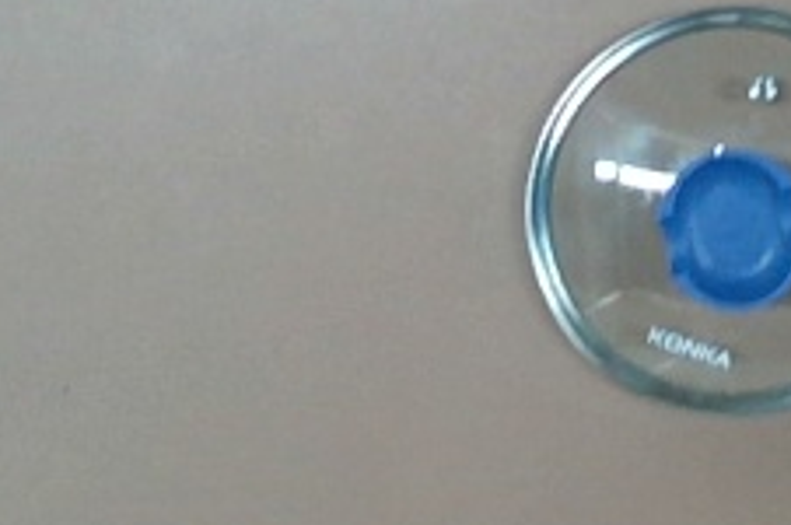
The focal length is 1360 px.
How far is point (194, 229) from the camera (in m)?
0.590
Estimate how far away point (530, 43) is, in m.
0.569
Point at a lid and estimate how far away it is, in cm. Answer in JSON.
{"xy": [733, 187], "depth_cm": 51.9}
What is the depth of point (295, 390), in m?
0.597
